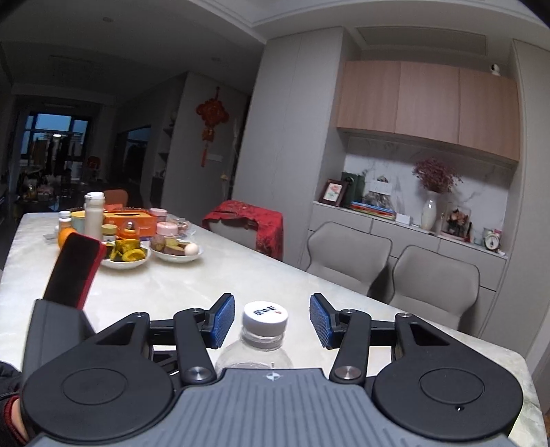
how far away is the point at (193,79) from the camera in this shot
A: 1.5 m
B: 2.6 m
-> B
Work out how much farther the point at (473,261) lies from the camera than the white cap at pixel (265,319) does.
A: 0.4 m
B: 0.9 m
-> B
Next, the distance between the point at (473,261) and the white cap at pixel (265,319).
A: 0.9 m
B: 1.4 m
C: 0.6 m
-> B
